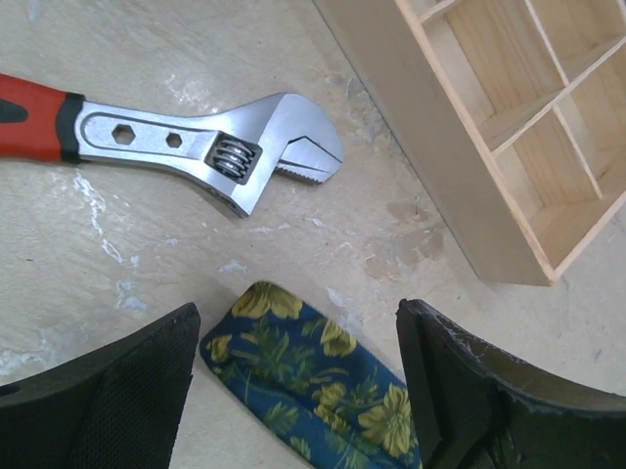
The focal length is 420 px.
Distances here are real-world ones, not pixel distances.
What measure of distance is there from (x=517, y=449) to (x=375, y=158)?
19.4 cm

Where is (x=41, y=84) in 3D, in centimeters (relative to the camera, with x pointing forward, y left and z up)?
(17.3, 11.0, 6.1)

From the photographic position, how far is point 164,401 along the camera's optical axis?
0.116 metres

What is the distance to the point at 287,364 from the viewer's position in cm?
20.5

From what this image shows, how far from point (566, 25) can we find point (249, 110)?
228 mm

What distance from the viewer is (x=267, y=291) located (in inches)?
7.95

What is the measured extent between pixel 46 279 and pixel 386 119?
18.9 centimetres

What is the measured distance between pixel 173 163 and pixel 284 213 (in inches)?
2.37

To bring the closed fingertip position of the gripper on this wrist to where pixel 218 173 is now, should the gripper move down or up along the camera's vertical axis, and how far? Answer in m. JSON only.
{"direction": "up", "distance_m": 0.055}

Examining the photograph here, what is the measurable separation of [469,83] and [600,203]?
110 mm

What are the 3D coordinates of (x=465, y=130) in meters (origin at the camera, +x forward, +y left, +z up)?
(0.201, -0.074, 0.051)

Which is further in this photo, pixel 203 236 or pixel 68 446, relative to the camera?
pixel 203 236

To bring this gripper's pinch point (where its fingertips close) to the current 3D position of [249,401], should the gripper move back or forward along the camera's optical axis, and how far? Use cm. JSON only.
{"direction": "forward", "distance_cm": 5.7}

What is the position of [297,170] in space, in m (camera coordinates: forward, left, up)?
(0.212, 0.007, 0.032)

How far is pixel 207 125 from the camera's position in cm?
19.7

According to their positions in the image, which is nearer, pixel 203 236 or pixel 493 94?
pixel 203 236

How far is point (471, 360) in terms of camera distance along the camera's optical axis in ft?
0.299

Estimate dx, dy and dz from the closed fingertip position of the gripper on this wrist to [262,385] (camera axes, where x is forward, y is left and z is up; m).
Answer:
(0.058, 0.022, -0.048)

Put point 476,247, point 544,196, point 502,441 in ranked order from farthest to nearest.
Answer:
point 544,196
point 476,247
point 502,441

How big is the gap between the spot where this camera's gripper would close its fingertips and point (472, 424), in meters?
0.073

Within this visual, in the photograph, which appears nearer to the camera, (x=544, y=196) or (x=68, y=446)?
(x=68, y=446)

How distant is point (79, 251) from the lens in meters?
0.186

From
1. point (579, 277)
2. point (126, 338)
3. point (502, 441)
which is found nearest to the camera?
point (502, 441)

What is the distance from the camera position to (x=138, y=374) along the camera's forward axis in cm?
10.0

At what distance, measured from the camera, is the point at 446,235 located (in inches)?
10.25

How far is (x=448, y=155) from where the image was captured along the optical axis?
0.728 feet

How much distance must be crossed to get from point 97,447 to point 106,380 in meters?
0.013
